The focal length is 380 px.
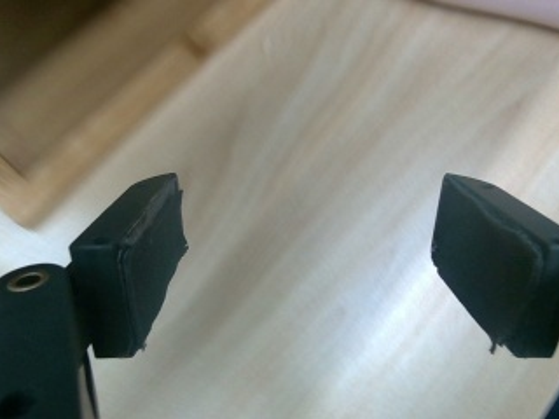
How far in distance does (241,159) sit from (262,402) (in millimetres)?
143

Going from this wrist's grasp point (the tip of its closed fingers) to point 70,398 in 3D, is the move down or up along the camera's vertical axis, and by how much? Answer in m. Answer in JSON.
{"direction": "down", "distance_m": 0.022}

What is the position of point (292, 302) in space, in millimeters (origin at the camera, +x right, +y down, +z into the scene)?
(8, 55, 222)

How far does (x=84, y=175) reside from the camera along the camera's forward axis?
23.1 centimetres

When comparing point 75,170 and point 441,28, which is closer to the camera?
point 75,170

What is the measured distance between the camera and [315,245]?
0.231 m

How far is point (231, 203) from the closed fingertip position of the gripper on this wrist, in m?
0.130

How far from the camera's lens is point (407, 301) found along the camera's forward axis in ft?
0.740

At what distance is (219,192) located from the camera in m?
0.235

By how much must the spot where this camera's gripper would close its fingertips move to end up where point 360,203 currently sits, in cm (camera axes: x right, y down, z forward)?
(4.0, -0.6, 12.7)

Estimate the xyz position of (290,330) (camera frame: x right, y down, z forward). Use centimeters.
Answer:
(0.7, 7.0, 21.8)

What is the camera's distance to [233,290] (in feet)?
0.729

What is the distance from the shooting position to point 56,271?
0.073 m

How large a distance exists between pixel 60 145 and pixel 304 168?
0.151m

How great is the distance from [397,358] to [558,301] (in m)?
0.162

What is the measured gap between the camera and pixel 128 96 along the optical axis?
0.241 meters

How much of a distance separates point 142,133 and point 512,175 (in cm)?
24.3

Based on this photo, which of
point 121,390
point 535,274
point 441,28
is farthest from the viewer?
point 441,28

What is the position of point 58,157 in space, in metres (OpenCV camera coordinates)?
(-0.133, -0.031, 0.228)

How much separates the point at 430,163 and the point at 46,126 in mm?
244

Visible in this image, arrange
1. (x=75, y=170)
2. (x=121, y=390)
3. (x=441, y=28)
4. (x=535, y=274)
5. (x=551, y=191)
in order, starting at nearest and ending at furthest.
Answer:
1. (x=535, y=274)
2. (x=121, y=390)
3. (x=75, y=170)
4. (x=551, y=191)
5. (x=441, y=28)

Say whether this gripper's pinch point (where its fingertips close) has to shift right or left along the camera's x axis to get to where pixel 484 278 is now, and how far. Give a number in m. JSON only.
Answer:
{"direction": "right", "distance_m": 0.035}

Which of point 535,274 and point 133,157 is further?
point 133,157

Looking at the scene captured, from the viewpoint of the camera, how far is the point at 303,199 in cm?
23.7

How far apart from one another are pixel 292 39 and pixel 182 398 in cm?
23.8

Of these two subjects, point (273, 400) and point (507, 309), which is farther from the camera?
point (273, 400)

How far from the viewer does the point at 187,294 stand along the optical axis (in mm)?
220
